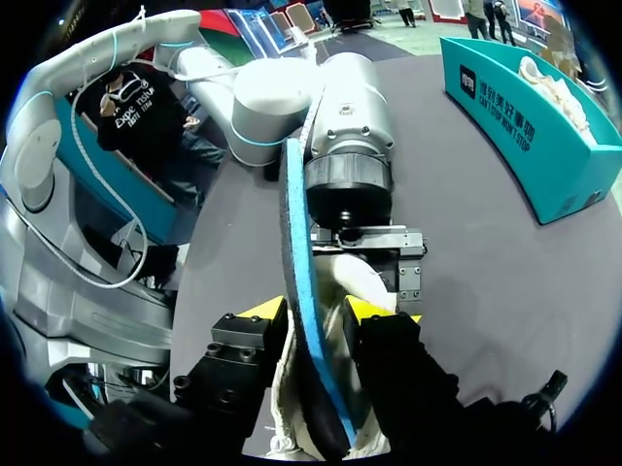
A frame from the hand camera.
Question: Determine whether the spot at pixel (190, 322) or the spot at pixel (205, 228) is closer to the camera.
Answer: The spot at pixel (190, 322).

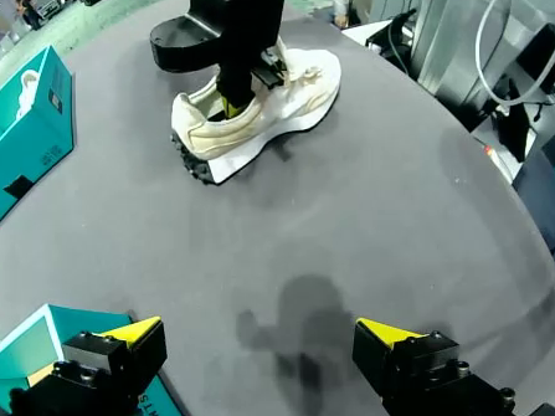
Question: Determine whether the shoe seen at (281, 99) or the spot at pixel (111, 61) is closer to the camera.
Answer: The shoe seen at (281, 99).

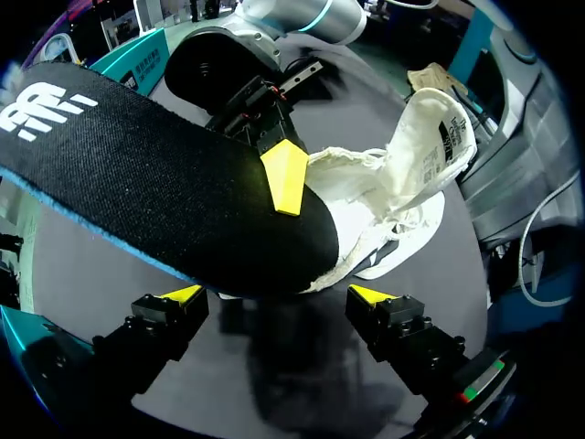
Question: Determine whether the spot at pixel (175, 323) or the spot at pixel (345, 361) is closer to the camera.
Answer: The spot at pixel (175, 323).

